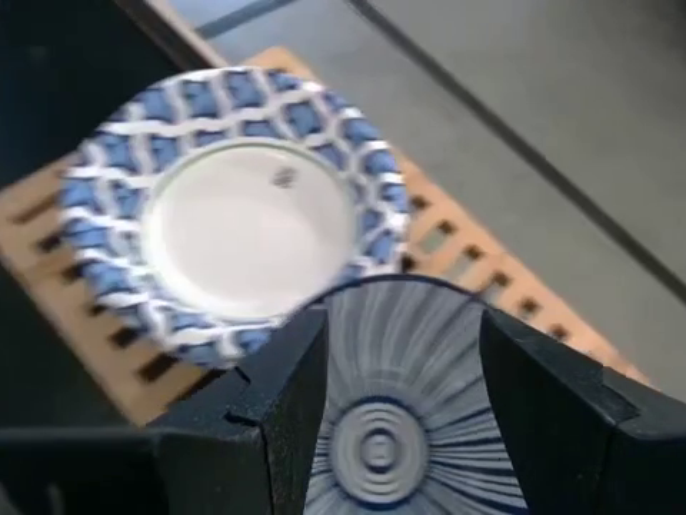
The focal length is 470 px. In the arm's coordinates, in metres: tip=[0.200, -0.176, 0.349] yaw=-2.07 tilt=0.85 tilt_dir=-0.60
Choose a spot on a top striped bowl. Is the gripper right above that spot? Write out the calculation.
Top striped bowl: pixel (382, 428)
Where the gripper would land: (373, 402)
Error right in the image ≈ 0.005 m
Error up in the image ≈ -0.009 m
Image right, in the arm's axes = (cos(yaw), sin(yaw)) = (cos(-2.07), sin(-2.07)) = (-0.479, -0.878)
Image up, in the arm's axes = (-sin(yaw), cos(yaw)) = (0.878, -0.479)
Move = error right · image right + error up · image up = 0.005 · (-0.479, -0.878) + (-0.009) · (0.878, -0.479) = (-0.010, 0.000) m
Target = tip + move = (0.200, -0.176) + (-0.010, 0.000) = (0.190, -0.176) m
Distance to move = √((-0.010)² + 0.000²) = 0.010 m
Lined up (within 0.02 m)? 0.010 < 0.02, so yes
